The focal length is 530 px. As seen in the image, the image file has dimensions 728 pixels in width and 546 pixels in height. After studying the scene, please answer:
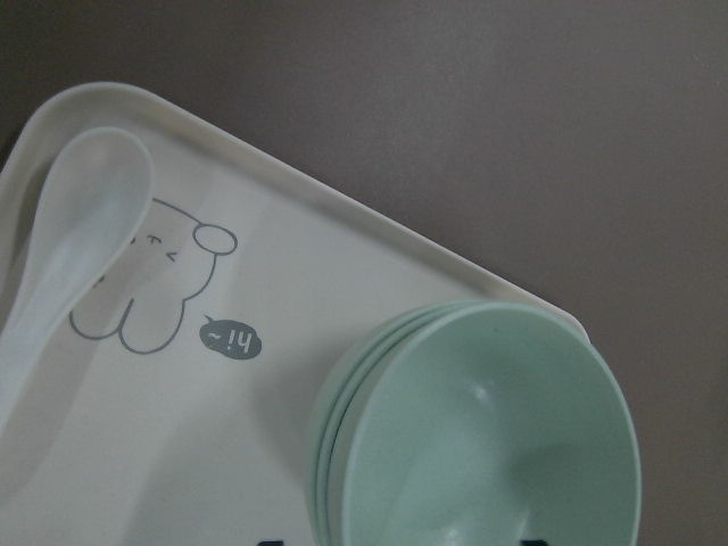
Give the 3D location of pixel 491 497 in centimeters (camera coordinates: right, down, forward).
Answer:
(6.6, 11.5, 27.5)

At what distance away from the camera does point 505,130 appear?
308 mm

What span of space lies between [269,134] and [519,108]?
0.153 meters

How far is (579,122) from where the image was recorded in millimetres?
332

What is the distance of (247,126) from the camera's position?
0.245 metres

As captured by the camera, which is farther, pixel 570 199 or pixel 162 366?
pixel 570 199

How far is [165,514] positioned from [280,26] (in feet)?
0.750

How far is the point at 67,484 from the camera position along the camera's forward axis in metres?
0.214

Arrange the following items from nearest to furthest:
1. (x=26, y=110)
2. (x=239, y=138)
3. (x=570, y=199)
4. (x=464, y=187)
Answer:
(x=26, y=110)
(x=239, y=138)
(x=464, y=187)
(x=570, y=199)

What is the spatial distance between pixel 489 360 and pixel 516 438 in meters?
0.050

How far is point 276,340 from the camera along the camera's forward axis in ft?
0.821

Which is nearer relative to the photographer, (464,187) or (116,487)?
(116,487)

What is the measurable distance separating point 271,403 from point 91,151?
13.2cm

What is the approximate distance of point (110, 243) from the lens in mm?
210

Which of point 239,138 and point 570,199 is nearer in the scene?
point 239,138

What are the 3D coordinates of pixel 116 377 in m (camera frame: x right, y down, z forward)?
(-0.104, 0.042, 0.221)

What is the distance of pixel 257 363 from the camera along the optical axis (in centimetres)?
24.7

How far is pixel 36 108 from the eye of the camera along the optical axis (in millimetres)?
209

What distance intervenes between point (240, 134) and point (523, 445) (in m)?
0.211

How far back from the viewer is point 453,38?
0.959 feet

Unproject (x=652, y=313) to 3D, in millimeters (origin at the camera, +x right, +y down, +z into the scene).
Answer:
(197, 26, 362)

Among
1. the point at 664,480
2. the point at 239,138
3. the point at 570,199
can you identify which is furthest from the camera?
the point at 664,480

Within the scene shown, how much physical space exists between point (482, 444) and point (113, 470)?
17.4 cm
